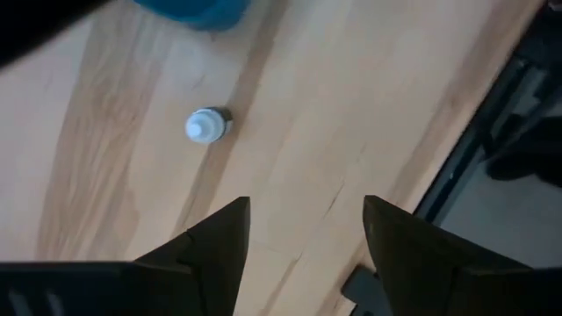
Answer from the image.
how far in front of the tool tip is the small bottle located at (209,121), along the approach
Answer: 4.7 cm
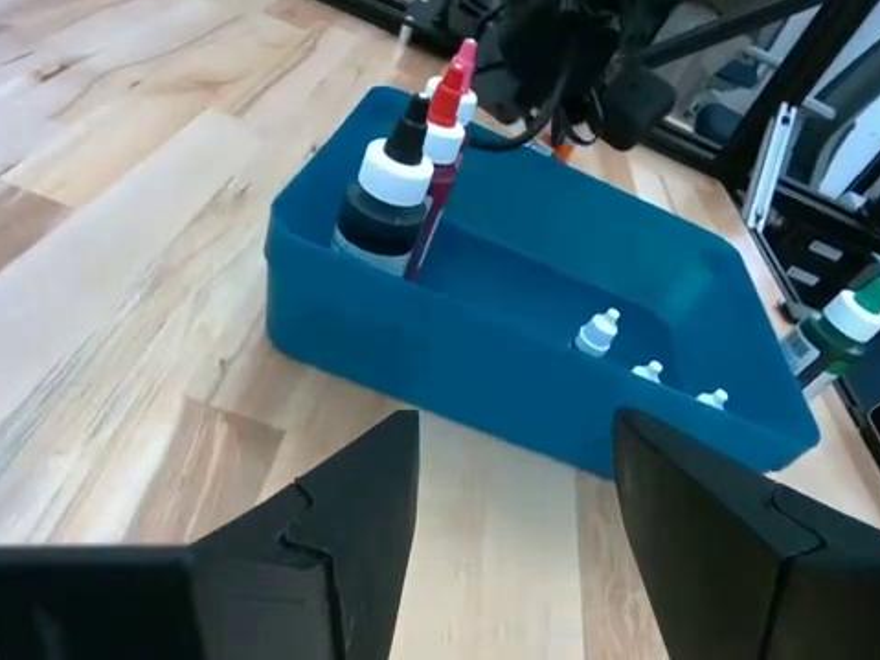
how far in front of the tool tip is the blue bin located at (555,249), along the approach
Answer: 31.0 cm
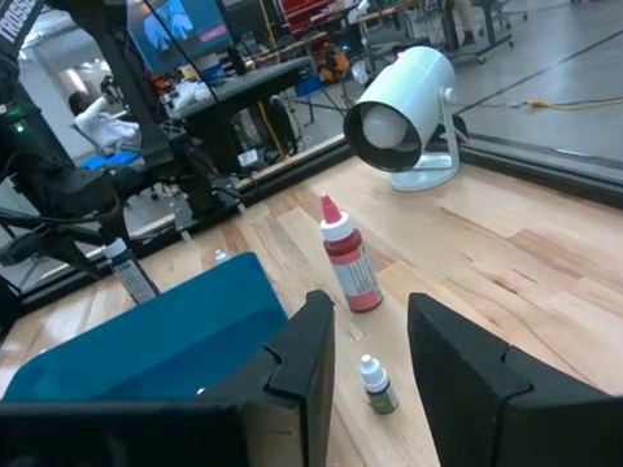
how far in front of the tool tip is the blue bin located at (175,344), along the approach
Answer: 28.3 cm
